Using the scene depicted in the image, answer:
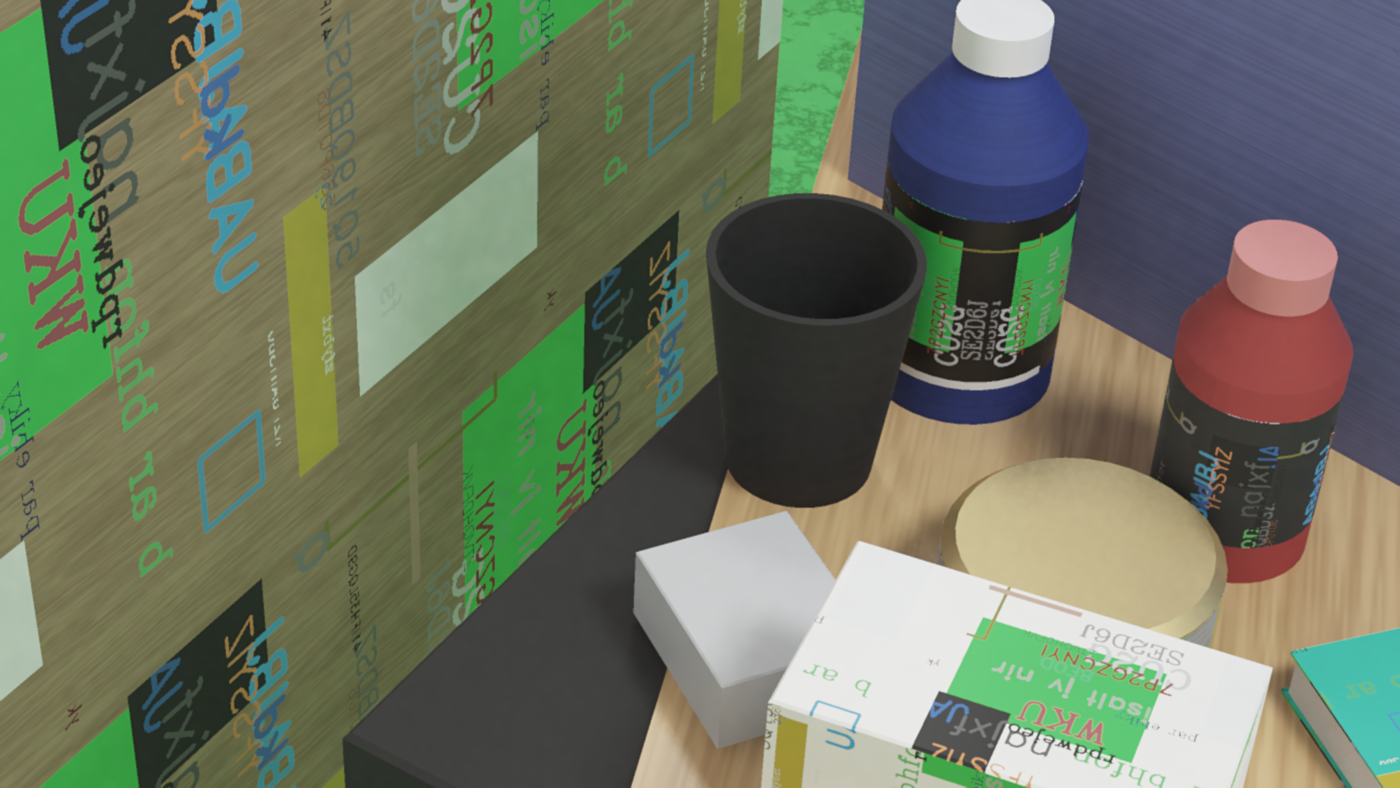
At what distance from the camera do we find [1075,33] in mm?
905

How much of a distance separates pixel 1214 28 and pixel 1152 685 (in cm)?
24.7

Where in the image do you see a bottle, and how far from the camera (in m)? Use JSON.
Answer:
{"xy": [987, 215], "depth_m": 0.855}

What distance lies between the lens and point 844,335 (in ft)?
2.686

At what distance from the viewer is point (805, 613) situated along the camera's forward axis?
2.622ft

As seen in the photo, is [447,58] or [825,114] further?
[825,114]

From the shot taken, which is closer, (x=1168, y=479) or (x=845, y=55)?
(x=1168, y=479)

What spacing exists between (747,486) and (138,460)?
1.461 ft

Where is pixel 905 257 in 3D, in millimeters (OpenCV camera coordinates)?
(64, -42, 853)

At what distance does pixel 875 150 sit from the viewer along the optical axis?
998 millimetres

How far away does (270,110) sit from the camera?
122.0cm

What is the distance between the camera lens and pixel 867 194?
39.71 inches

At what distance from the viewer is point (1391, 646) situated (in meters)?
0.813

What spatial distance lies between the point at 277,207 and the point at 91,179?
0.455 feet

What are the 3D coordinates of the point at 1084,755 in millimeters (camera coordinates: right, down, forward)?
(97, 91, 692)

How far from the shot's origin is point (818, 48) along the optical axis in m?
2.460

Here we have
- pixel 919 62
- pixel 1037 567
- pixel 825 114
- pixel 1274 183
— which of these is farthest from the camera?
pixel 825 114

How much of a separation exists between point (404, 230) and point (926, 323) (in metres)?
0.523
